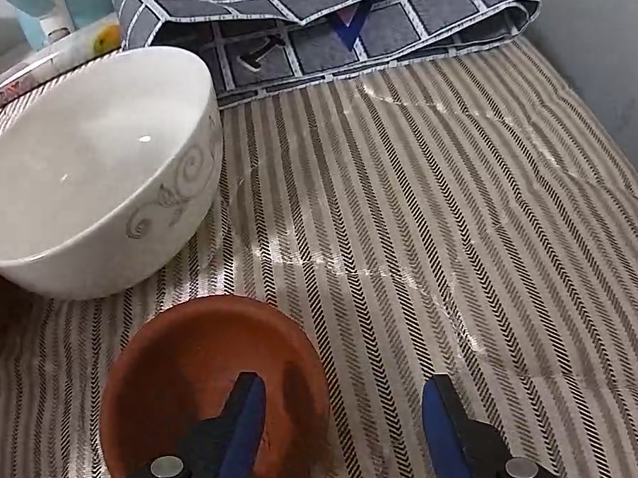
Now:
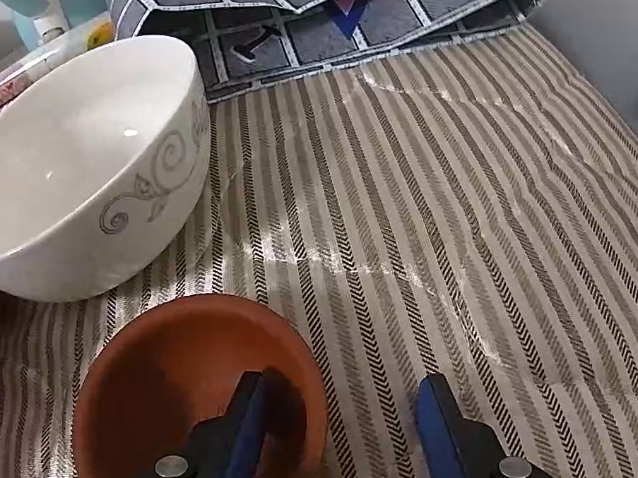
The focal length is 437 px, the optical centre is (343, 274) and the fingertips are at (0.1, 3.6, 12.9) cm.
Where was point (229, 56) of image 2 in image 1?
[236, 65]
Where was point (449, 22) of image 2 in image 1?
[445, 36]
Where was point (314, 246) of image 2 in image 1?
[317, 249]
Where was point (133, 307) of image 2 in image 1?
[148, 305]
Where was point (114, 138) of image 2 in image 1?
[131, 146]
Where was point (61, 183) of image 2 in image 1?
[76, 186]
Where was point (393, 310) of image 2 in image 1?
[390, 309]
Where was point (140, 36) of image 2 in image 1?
[153, 47]
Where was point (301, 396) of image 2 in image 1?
[306, 387]
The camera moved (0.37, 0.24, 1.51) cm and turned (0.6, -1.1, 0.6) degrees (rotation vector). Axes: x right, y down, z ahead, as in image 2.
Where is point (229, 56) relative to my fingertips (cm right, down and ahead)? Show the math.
Same point in image 1: (236, 65)
Lens distortion: too large to triangulate
Depth by eye ≈ 21.4 cm
Right of the camera ≈ -6.3 cm
Down from the camera ≈ -12.0 cm
Offset = (right, down, depth) − fingertips = (-6.3, -12.0, 21.4) − (0.1, 3.6, 12.9) = (-6.4, -15.6, 8.5) cm
If I closed now, would that point be between the fingertips? no
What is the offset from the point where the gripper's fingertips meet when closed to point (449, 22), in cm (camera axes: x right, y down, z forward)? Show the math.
Same point in image 1: (445, 36)
Lens distortion: too large to triangulate
Depth by eye ≈ 20.7 cm
Right of the camera ≈ 5.8 cm
Down from the camera ≈ -13.9 cm
Offset = (right, down, depth) − fingertips = (5.8, -13.9, 20.7) − (0.1, 3.6, 12.9) = (5.7, -17.5, 7.8) cm
If I closed now, would that point be between the fingertips? no
